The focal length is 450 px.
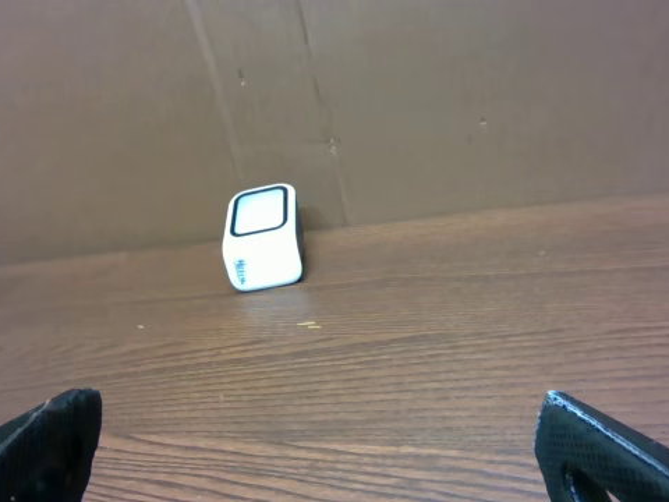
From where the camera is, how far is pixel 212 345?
18.07 inches

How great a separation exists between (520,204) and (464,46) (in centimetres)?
21.0

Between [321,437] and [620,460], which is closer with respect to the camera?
[620,460]

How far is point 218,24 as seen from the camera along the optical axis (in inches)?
22.49

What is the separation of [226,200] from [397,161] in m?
0.27

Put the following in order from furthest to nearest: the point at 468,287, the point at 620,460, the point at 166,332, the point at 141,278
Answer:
the point at 141,278 > the point at 166,332 > the point at 468,287 > the point at 620,460

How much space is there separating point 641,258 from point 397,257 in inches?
9.54

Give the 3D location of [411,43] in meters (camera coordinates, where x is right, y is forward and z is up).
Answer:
(0.091, 0.535, 0.244)

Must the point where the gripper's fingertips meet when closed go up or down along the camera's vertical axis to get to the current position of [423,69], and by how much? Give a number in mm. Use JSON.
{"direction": "up", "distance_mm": 253}

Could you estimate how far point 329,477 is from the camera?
296 millimetres

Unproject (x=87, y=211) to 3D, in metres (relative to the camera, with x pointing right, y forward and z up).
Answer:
(-0.437, 0.777, 0.070)

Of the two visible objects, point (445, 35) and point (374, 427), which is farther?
point (445, 35)

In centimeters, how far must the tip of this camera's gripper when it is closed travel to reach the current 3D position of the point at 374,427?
25.0

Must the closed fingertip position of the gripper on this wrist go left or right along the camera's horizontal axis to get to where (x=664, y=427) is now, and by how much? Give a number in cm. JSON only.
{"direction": "right", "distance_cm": 20.5}

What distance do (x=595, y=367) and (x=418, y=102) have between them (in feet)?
1.19

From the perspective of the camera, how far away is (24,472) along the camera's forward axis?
0.07m

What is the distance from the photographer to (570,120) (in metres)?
0.54

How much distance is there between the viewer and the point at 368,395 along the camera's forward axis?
35.4cm

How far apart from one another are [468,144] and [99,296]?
0.54 m

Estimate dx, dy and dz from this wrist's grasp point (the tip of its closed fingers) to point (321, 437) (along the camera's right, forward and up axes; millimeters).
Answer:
(-6, 232, -100)

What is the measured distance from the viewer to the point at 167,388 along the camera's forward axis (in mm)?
411

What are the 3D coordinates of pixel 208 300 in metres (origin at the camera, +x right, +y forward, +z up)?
(-0.155, 0.548, -0.061)

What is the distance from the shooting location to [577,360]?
343 millimetres

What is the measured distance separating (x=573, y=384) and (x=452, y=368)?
3.31 inches

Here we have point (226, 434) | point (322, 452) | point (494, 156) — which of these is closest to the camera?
point (322, 452)

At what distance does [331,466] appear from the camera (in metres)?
0.30
